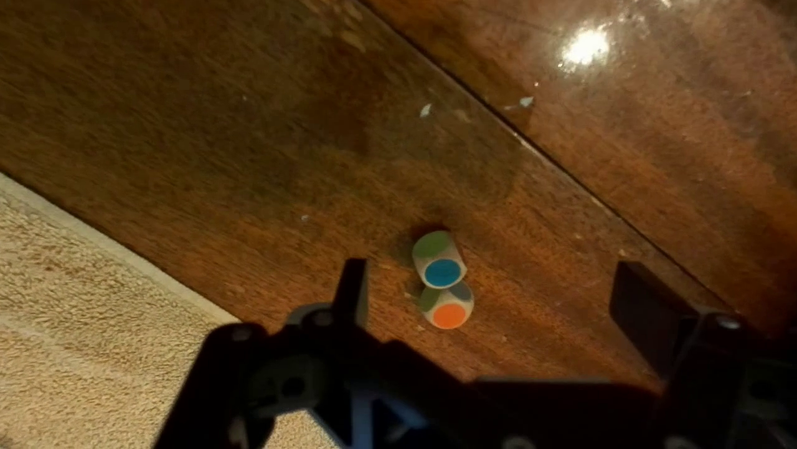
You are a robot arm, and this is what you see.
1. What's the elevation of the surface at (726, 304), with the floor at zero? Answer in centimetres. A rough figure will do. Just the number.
0
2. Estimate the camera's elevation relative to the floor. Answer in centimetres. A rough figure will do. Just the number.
18
